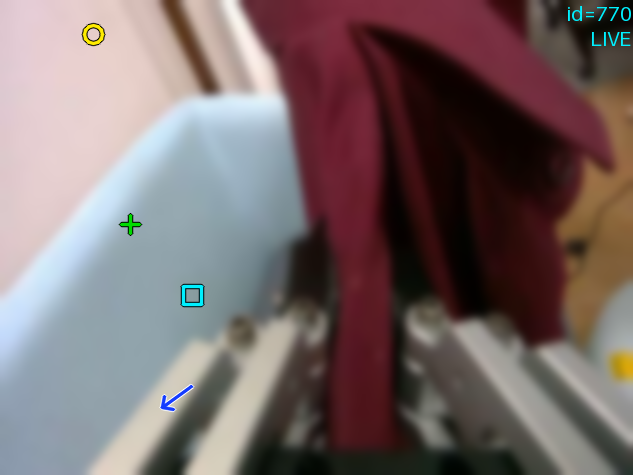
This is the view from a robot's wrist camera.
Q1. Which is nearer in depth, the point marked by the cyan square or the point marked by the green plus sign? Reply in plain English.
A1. The point marked by the green plus sign is closer to the camera.

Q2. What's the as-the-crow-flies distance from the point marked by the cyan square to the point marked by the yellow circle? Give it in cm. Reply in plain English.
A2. It's about 45.7 cm.

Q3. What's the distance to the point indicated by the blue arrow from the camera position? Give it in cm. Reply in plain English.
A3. 6.9 cm or so.

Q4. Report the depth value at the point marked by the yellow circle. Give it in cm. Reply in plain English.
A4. Roughly 66.0 cm.

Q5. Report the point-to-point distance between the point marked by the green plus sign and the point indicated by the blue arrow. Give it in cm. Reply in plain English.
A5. Just about 56.7 cm.

